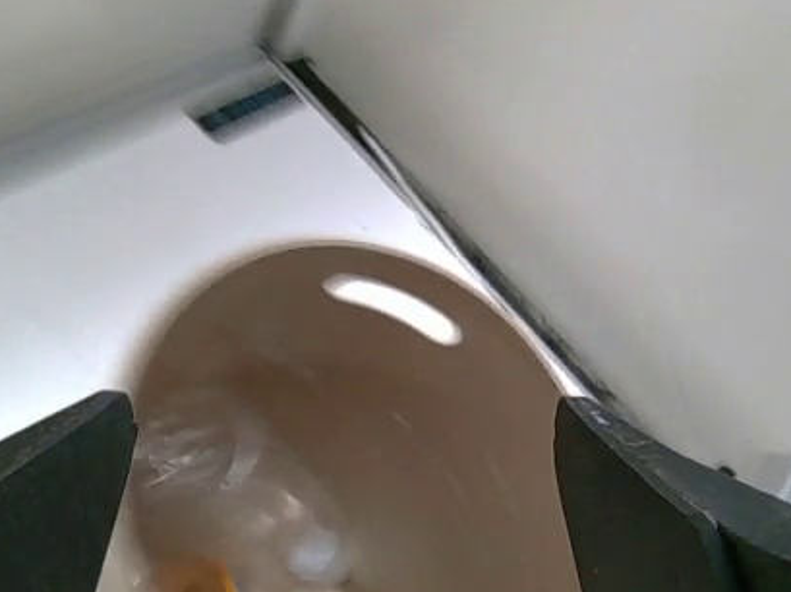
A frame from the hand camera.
the bin located at 409,397 left-right relation to gripper: right
